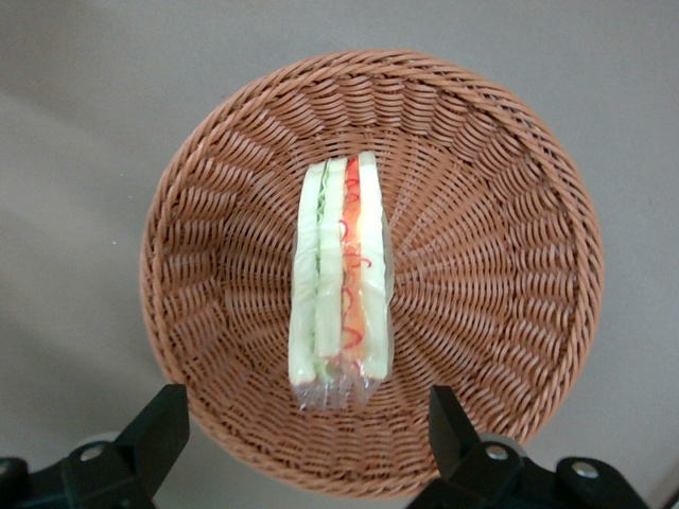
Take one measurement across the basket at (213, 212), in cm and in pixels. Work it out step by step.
Actual span ≈ 29.0 cm
Edge pixels: (161, 368), (577, 174)
Span in the image = √((577 - 161)² + (368 - 174)²) = 459 px
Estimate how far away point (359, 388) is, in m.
0.193
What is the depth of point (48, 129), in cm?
30.4
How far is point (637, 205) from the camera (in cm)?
30.0
